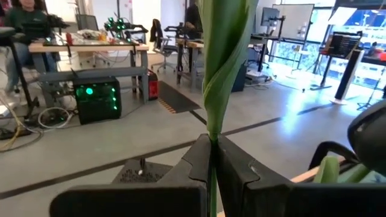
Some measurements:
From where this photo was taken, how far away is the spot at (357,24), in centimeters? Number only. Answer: 366
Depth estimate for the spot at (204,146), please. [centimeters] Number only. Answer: 9
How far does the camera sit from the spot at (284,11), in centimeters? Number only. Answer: 447
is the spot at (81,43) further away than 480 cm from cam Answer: no
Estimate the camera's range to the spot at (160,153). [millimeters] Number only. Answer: 1913
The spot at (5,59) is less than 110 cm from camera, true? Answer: no
